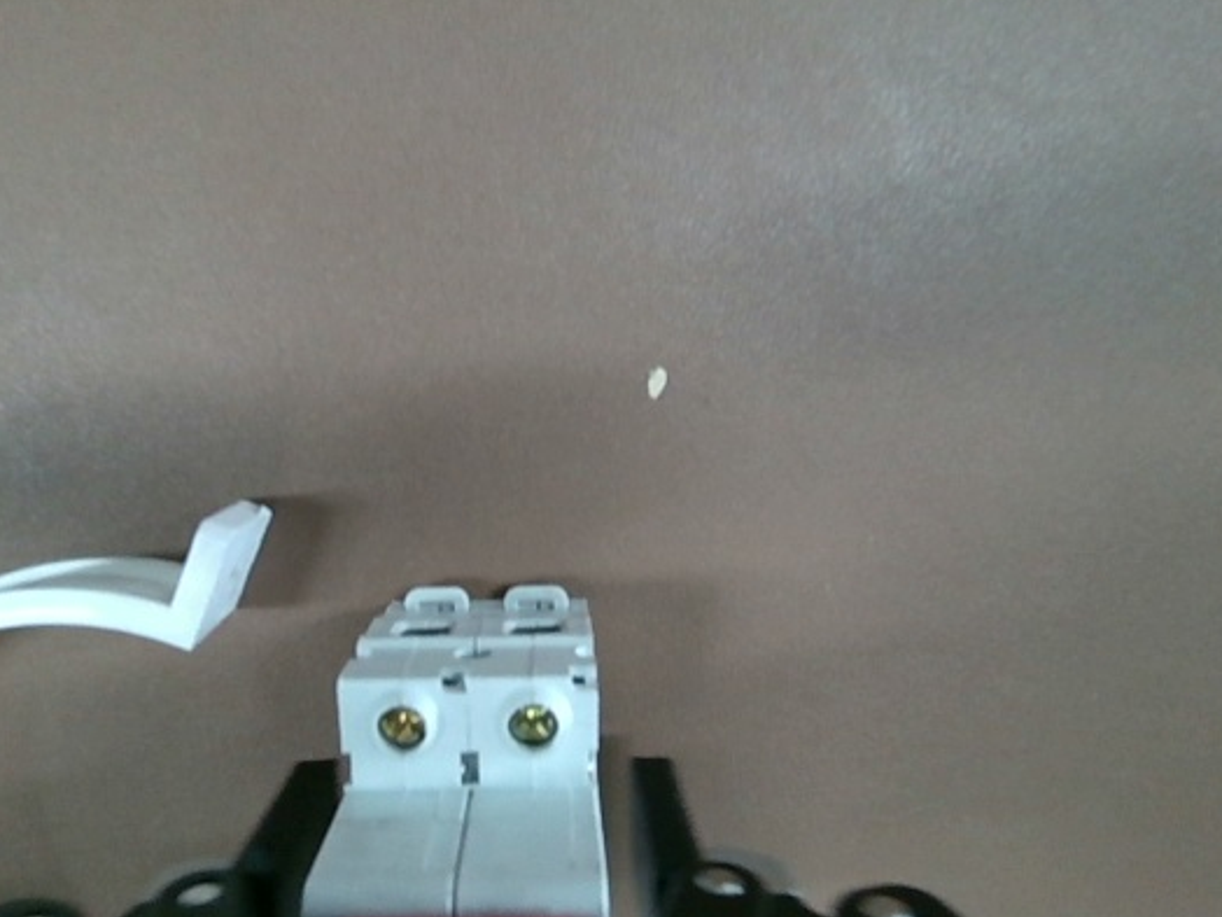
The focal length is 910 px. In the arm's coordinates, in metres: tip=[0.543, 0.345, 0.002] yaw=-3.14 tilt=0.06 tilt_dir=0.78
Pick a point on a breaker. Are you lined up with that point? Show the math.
Breaker: pixel (455, 894)
Going straight down, the gripper lands at: (484, 791)
Gap right in the picture ≈ 0.003 m
Gap up in the picture ≈ 0.021 m, after correcting for the viewing angle (in raw pixels, the point is below the landing spot)
Picture right, in the arm's axes = (cos(yaw), sin(yaw)) = (cos(-3.14), sin(-3.14)) = (-1.000, -0.002)
Picture up, in the arm's axes = (-sin(yaw), cos(yaw)) = (0.002, -1.000)
Move = gap right · picture right + gap up · picture up = 0.003 · (-1.000, -0.002) + 0.021 · (0.002, -1.000) = (-0.003, -0.021) m
Goal = tip + move = (0.543, 0.345) + (-0.003, -0.021) = (0.540, 0.324) m
Length of the move = √((-0.003)² + (-0.021)²) = 0.021 m
Lined up (within 0.02 m)? 0.021 ≥ 0.02, so no
